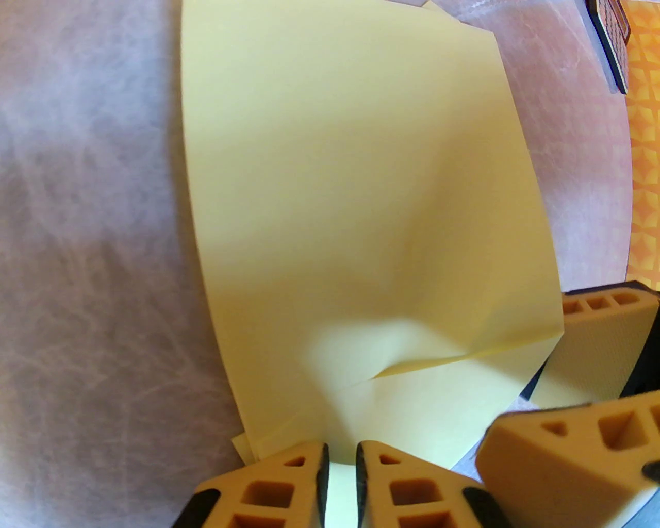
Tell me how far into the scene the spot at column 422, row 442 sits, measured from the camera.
0.104 m
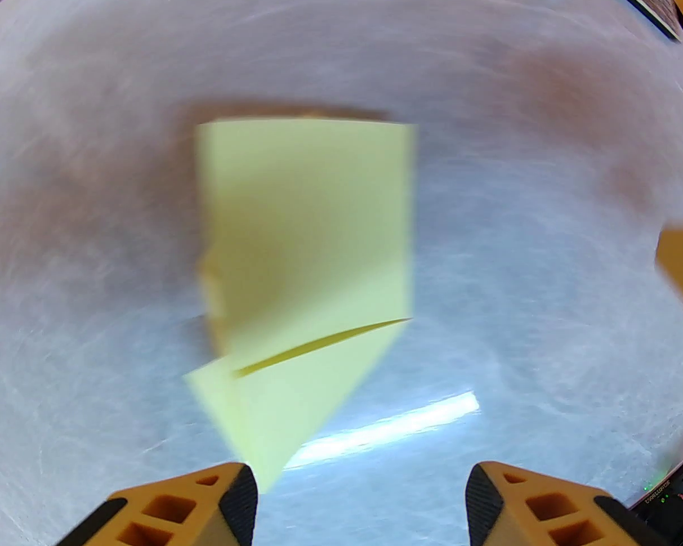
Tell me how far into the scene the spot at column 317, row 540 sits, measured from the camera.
0.201 m
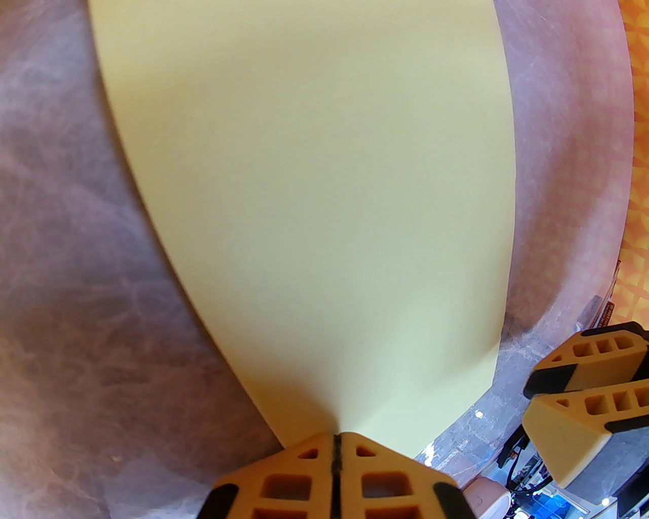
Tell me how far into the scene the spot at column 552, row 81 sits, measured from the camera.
0.094 m
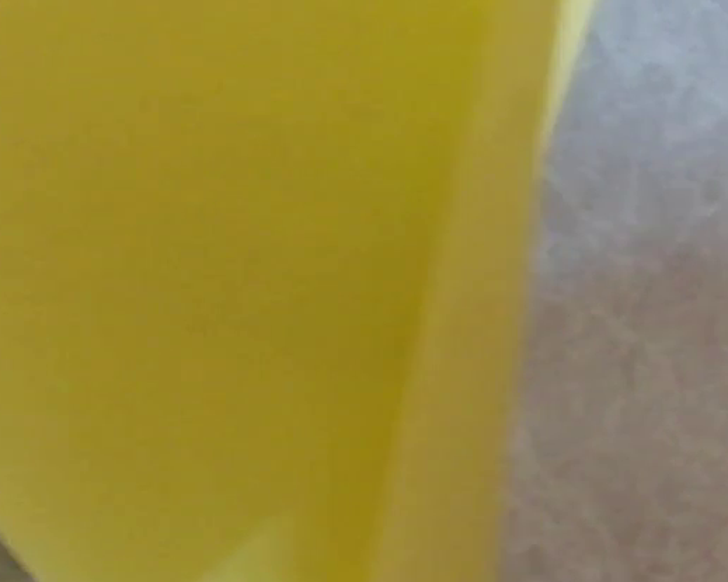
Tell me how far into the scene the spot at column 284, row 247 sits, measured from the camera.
0.119 m
